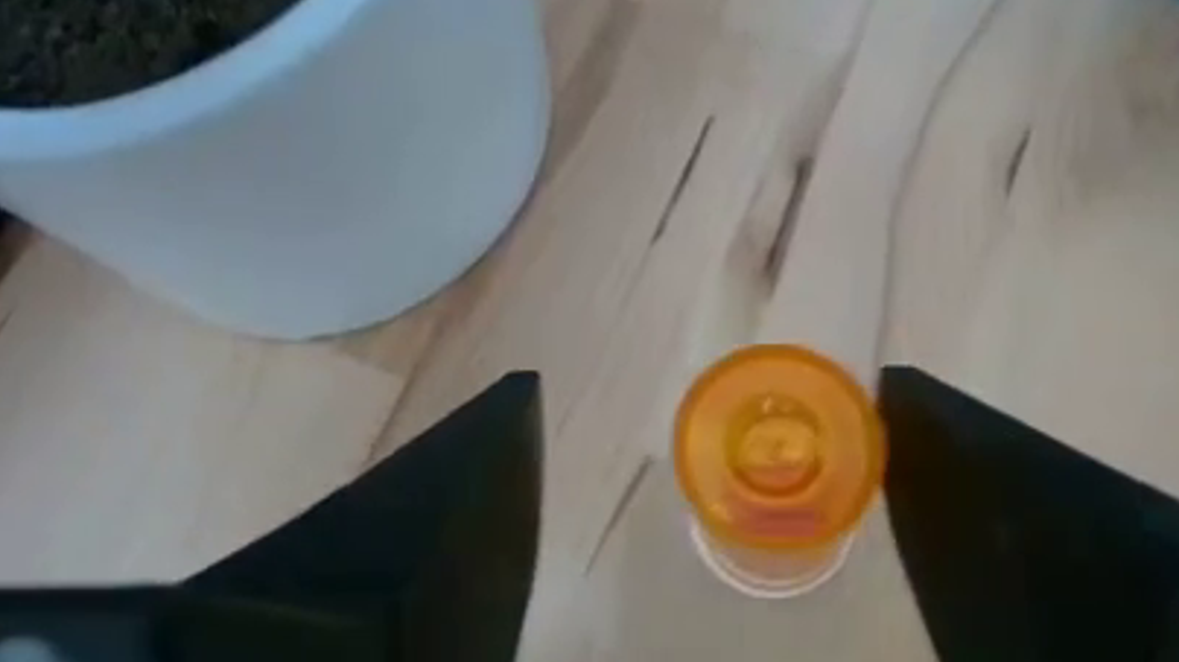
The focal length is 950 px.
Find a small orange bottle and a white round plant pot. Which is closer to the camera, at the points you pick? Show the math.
Small orange bottle: at (780, 438), depth ≈ 10.2 cm
White round plant pot: at (293, 185), depth ≈ 12.9 cm
Depths: 10.2 < 12.9
Answer: small orange bottle
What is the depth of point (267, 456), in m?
0.169
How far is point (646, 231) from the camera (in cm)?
17.8
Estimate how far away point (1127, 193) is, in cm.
17.0
